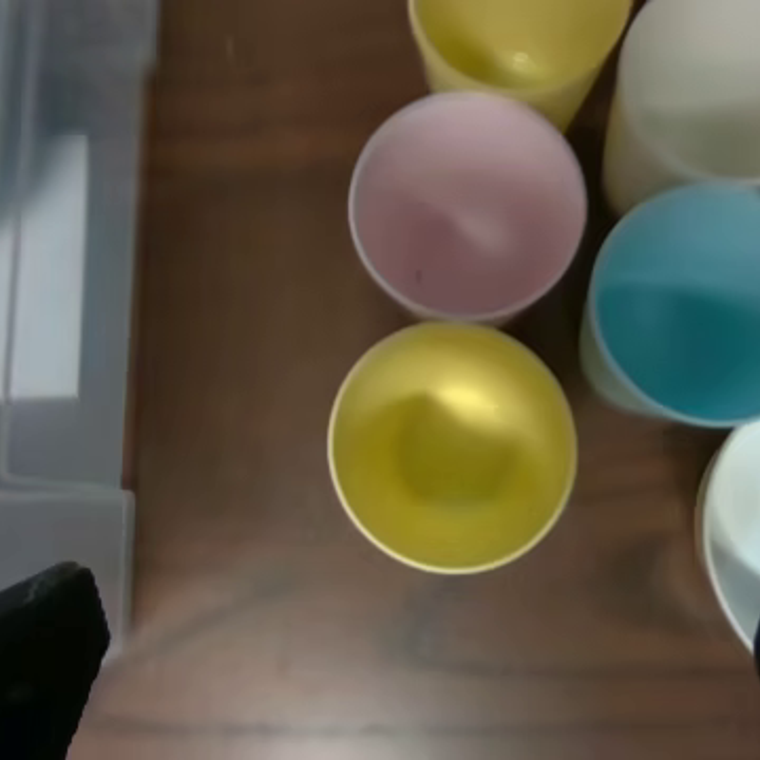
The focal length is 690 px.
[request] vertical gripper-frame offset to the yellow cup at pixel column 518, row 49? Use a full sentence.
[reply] The gripper's vertical error to the yellow cup at pixel column 518, row 49, expressed in its own frame, is 0.078 m up.
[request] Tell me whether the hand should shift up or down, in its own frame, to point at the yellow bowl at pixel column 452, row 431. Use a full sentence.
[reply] In the end effector's frame, the vertical direction toward the yellow bowl at pixel column 452, row 431 is down.
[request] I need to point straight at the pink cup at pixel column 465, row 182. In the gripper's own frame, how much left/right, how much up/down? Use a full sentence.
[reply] The in-plane displacement from the gripper axis to the pink cup at pixel column 465, row 182 amounts to 0.017 m right and 0.028 m up.
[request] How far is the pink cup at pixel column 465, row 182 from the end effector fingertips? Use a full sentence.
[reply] Measured at the fingertips, my distance to the pink cup at pixel column 465, row 182 is 0.215 m.
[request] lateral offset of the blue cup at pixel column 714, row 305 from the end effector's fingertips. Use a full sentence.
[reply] Laterally, the blue cup at pixel column 714, row 305 lies away from the gripper tips by 0.118 m right.
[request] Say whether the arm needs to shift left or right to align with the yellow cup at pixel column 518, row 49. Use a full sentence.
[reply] The side of the gripper that the yellow cup at pixel column 518, row 49 is on is the right.
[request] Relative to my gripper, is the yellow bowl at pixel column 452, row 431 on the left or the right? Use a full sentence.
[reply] Horizontally, the yellow bowl at pixel column 452, row 431 is offset from the gripper to the right.
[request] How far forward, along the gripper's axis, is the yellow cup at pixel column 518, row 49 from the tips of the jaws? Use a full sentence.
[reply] The gripper's remaining advance to be level with the yellow cup at pixel column 518, row 49 is 0.268 m.
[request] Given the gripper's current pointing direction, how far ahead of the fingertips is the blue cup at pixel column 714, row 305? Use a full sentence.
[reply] The forward offset of the blue cup at pixel column 714, row 305 from the gripper's fingertips along the gripper's axis is 0.192 m.
